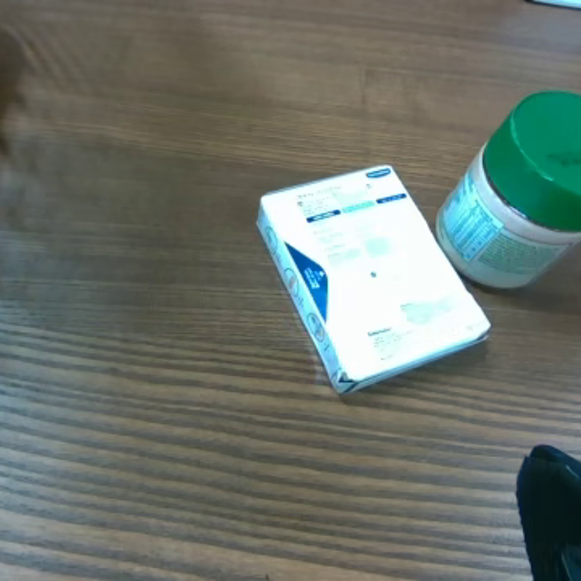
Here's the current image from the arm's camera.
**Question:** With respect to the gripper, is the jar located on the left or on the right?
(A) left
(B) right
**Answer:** B

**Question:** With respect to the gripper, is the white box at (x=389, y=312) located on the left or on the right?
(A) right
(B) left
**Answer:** A

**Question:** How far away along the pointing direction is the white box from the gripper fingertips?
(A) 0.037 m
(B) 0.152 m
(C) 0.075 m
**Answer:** B

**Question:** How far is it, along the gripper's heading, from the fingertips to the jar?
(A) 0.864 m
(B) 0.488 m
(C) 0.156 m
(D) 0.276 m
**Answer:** C

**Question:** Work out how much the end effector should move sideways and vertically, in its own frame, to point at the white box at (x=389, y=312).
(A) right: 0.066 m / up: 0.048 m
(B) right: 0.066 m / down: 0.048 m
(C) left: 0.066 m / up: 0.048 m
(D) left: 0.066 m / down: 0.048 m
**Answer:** B

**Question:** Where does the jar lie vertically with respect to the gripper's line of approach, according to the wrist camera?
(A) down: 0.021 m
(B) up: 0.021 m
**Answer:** B

